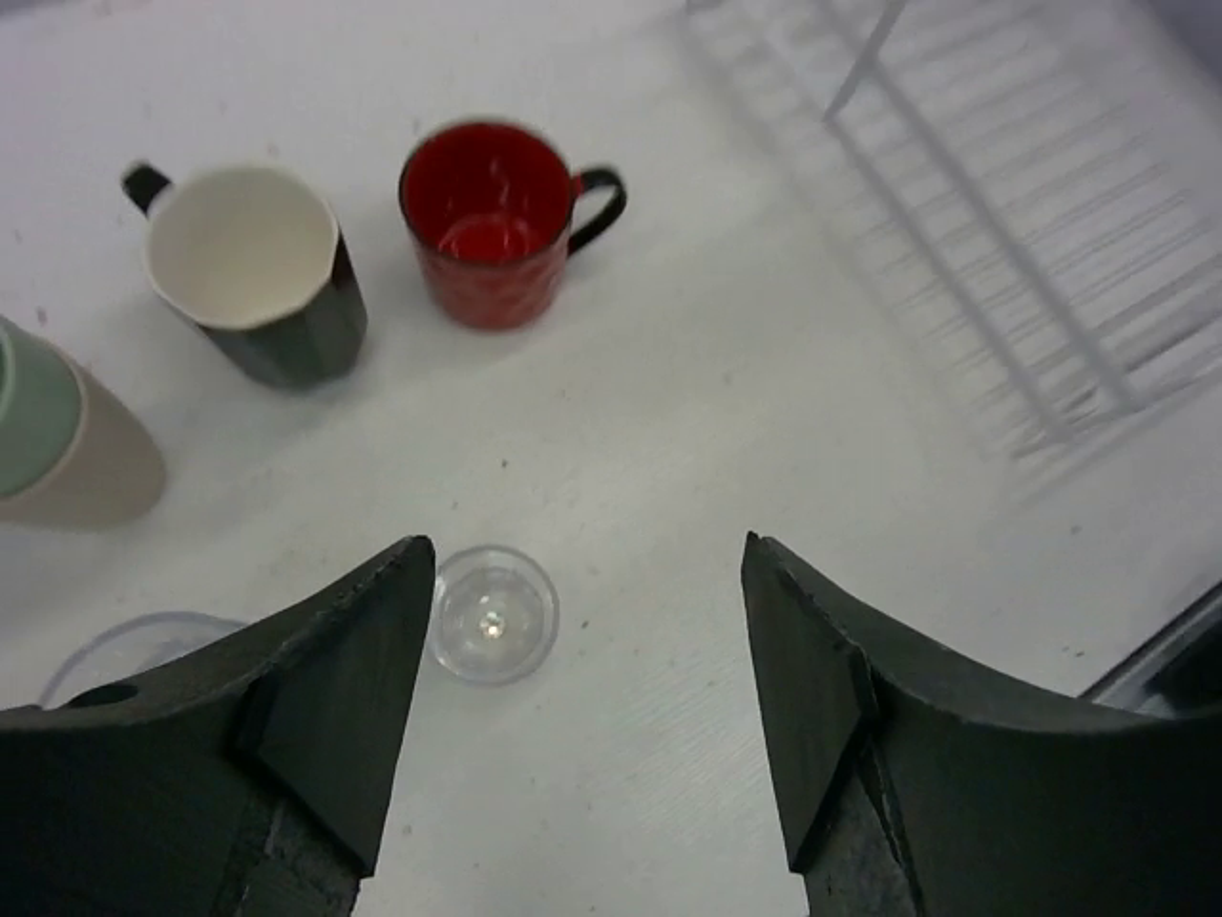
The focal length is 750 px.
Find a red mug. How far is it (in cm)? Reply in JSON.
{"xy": [489, 195], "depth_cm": 43.6}
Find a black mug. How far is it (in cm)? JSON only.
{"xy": [243, 247], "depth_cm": 33.1}
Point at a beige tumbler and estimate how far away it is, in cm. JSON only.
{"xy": [83, 467], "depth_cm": 31.1}
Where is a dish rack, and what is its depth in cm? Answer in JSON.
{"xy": [1016, 153], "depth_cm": 53.8}
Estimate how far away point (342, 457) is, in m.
0.42
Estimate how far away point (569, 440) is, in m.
0.44
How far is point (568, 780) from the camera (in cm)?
38.8
